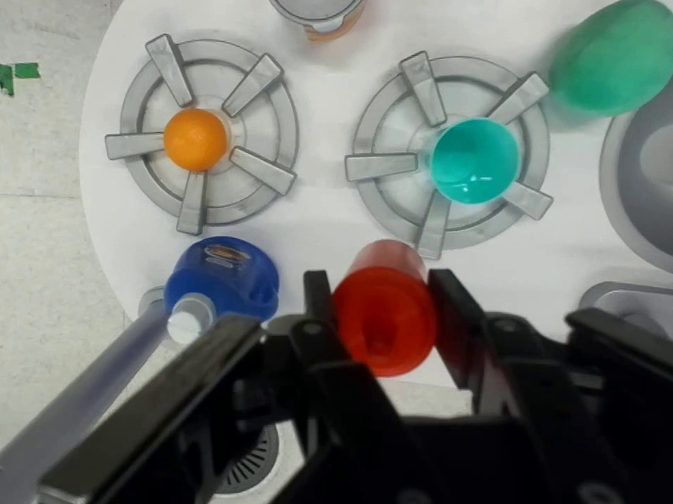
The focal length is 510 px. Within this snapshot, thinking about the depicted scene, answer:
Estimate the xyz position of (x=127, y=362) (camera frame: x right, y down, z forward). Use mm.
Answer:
(-137, 73, 327)

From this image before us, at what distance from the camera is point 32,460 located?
0.23 m

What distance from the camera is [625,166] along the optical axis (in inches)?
15.50

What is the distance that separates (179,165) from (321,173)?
104mm

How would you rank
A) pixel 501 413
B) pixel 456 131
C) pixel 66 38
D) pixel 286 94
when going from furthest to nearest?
pixel 66 38
pixel 286 94
pixel 456 131
pixel 501 413

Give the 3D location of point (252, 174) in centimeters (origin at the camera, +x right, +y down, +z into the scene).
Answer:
(-6.0, -5.5, 36.1)

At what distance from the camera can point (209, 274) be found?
0.31m

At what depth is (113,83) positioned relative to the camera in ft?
1.23

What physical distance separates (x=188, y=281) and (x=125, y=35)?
0.650 feet

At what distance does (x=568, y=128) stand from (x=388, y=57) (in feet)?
0.44

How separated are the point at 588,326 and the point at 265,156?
0.938ft

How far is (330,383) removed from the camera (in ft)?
0.32

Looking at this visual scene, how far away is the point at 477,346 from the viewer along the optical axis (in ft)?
0.45

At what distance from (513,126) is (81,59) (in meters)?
0.75

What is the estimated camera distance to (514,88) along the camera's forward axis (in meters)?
0.35

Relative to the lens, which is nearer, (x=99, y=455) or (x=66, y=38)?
(x=99, y=455)

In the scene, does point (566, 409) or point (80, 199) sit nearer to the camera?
point (566, 409)

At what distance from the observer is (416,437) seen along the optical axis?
0.09m

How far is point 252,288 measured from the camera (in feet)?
1.11

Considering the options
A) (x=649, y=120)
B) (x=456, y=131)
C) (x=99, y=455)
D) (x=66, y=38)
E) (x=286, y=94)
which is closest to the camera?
(x=99, y=455)

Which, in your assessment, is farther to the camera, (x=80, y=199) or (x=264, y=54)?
(x=80, y=199)

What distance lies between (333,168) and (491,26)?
14.3cm

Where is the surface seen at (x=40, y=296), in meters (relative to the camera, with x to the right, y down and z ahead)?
(-0.549, 0.083, 0.911)
